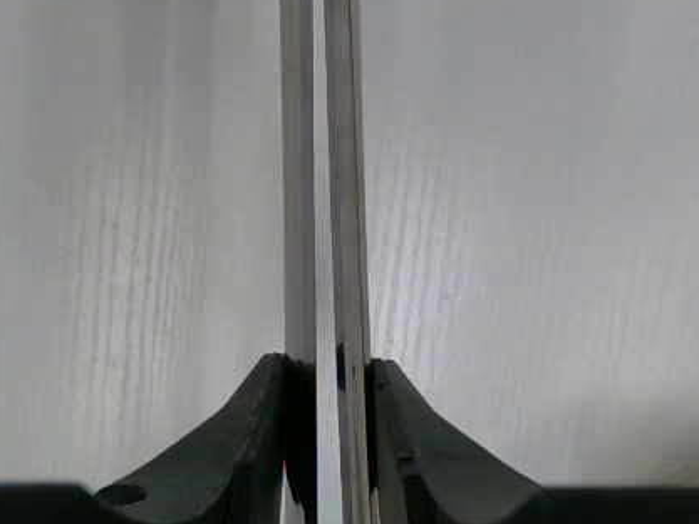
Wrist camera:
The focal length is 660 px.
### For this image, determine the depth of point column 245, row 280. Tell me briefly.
The depth of point column 245, row 280 is 209 mm.

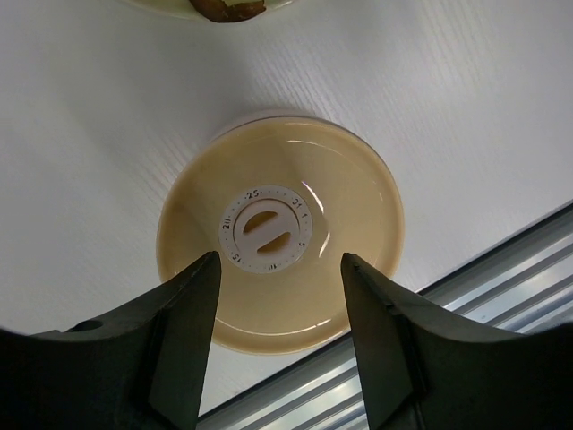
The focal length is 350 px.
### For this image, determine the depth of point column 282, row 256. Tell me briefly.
The depth of point column 282, row 256 is 164 mm.

